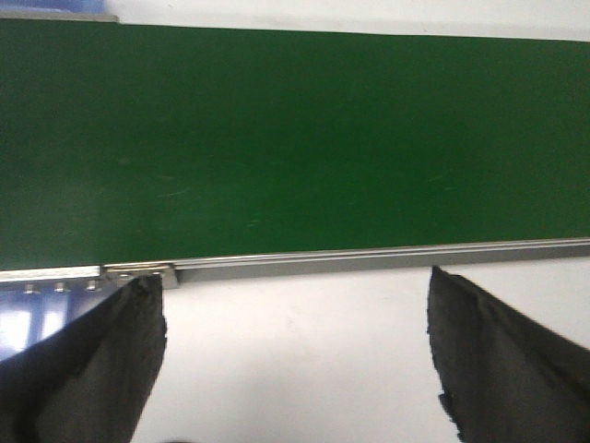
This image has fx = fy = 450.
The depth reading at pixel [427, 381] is 281 millimetres.
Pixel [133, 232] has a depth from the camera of 238 millimetres.
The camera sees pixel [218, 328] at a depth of 270 millimetres.
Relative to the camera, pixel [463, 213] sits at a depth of 276 millimetres.
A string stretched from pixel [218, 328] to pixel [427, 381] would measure 133 millimetres.
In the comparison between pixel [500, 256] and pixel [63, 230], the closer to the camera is pixel [63, 230].
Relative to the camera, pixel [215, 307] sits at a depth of 273 millimetres.
